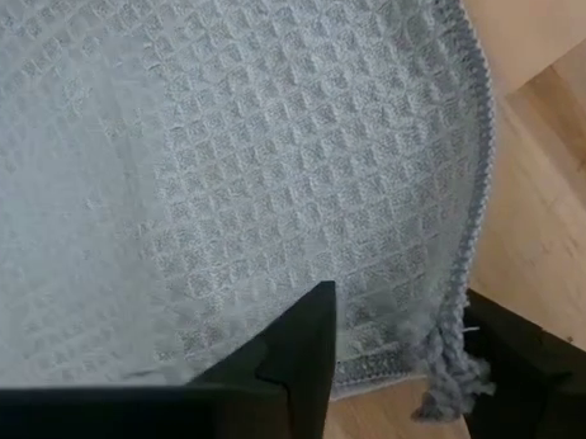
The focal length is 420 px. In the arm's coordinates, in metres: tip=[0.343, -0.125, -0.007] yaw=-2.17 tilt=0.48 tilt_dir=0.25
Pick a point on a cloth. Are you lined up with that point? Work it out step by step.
Cloth: at (214, 152)
Going straight down, the gripper lands at: (390, 296)
Error right in the image ≈ -0.053 m
Error up in the image ≈ 0.039 m
Image right, in the arm's axes = (cos(yaw), sin(yaw)) = (cos(-2.17), sin(-2.17)) = (-0.564, -0.826)
Image up, in the arm's axes = (-sin(yaw), cos(yaw)) = (0.826, -0.564)
Move = error right × image right + error up × image up = -0.053 × (-0.564, -0.826) + 0.039 × (0.826, -0.564) = (0.062, 0.022) m
Target = tip + move = (0.343, -0.125) + (0.062, 0.022) = (0.405, -0.103) m
Distance to move = √(0.062² + 0.022²) = 0.066 m
Lined up (within 0.02 m)? 0.066 ≥ 0.02, so no
